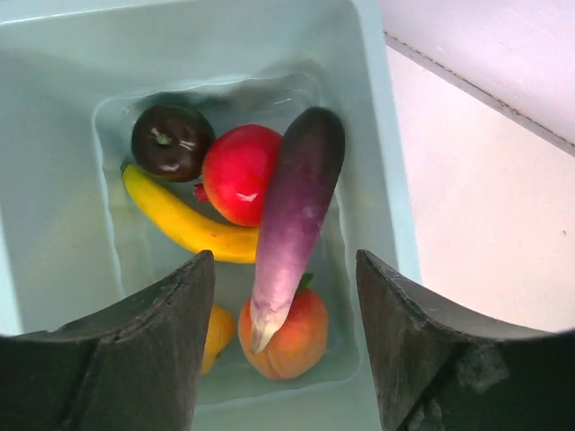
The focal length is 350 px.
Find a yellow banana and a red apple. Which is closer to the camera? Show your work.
Yellow banana: at (184, 220), depth ≈ 28.1 cm
Red apple: at (238, 173), depth ≈ 24.7 cm
Compare the depths: 24.7 < 28.1
Closer: red apple
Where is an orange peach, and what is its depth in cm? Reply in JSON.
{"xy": [287, 333], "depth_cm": 25.8}
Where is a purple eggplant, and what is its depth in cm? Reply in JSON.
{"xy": [296, 198], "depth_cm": 21.9}
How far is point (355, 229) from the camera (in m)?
0.247
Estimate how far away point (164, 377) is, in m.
0.089
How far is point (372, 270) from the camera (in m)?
0.122
